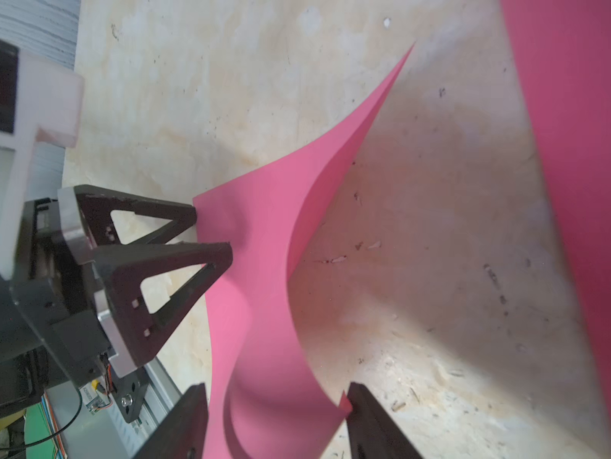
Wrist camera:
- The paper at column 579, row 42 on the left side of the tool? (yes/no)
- no
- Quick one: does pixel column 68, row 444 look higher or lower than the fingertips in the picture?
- lower
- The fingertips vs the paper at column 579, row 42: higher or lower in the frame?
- lower
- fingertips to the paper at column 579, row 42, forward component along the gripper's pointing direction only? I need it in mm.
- 48mm
